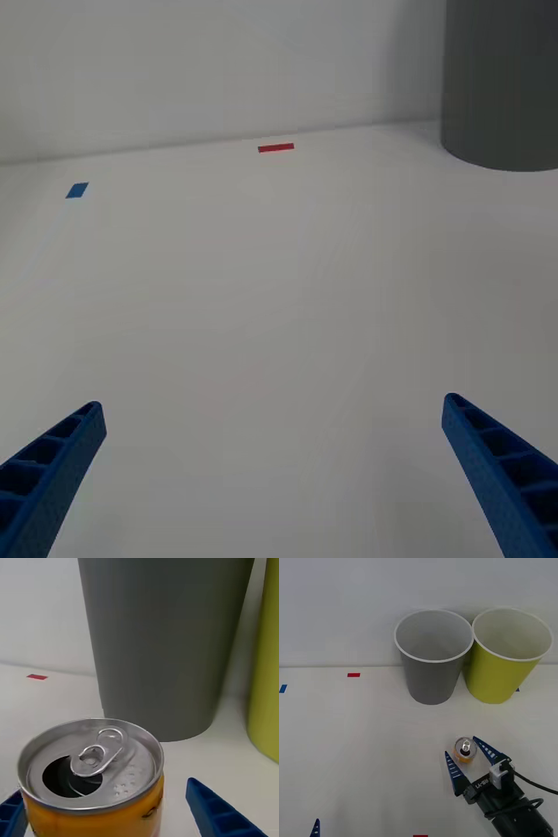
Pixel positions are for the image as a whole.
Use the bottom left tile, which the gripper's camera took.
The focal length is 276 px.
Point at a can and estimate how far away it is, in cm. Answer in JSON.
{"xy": [96, 816], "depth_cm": 7.6}
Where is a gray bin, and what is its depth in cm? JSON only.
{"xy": [164, 621], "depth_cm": 25.8}
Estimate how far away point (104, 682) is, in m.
0.345
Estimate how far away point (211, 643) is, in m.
0.278
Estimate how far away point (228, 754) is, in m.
0.309
